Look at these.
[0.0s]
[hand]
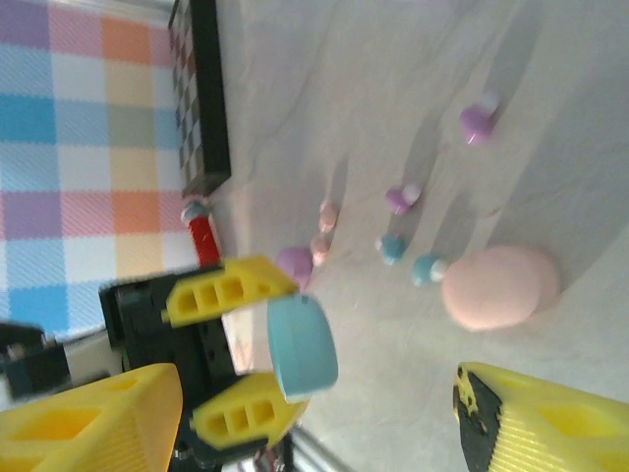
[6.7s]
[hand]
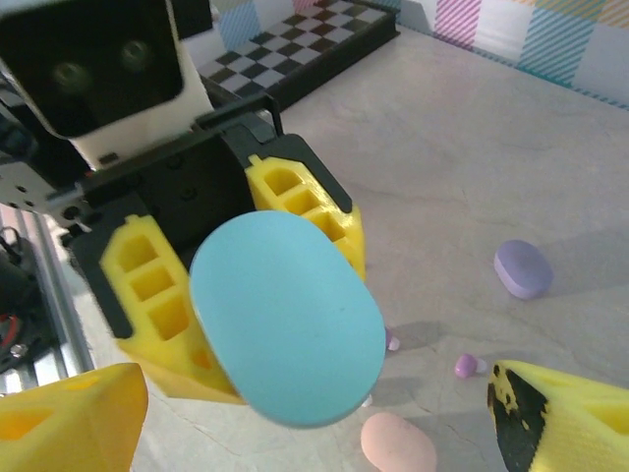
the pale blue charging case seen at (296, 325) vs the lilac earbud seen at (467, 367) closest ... The pale blue charging case.
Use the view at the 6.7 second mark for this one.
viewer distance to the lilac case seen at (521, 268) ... 14.3 in.
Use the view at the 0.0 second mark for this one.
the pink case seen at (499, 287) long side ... 2.4 in.
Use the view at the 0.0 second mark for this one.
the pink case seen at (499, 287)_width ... 1.6 in.
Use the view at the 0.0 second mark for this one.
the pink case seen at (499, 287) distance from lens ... 7.6 in.
